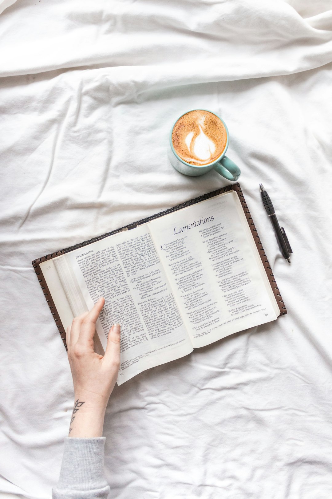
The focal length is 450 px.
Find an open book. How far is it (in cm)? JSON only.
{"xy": [168, 281], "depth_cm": 73.6}
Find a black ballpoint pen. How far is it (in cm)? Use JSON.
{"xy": [276, 225], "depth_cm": 74.8}
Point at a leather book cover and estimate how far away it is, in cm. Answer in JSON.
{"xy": [151, 218], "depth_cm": 73.3}
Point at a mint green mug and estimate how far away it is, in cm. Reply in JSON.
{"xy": [202, 169], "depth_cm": 69.1}
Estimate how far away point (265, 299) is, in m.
0.746
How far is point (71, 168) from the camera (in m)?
0.736
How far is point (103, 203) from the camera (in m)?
0.733
